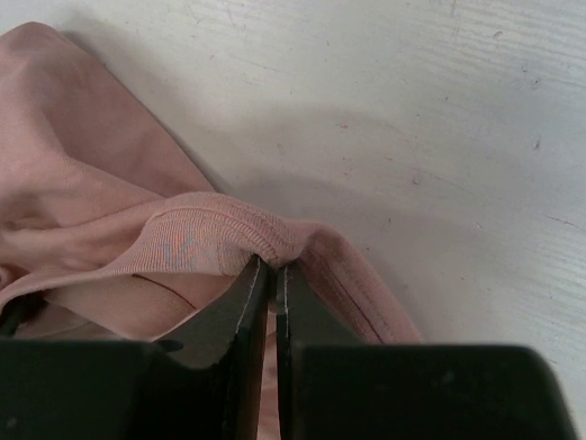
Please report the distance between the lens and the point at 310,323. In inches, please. 3.4 inches.
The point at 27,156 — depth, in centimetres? 17.4 centimetres.
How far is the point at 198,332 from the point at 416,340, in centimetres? 11.0 centimetres.
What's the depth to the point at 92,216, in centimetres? 18.3 centimetres.
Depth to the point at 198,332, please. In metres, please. 0.082 metres.
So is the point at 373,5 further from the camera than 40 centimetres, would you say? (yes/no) No.
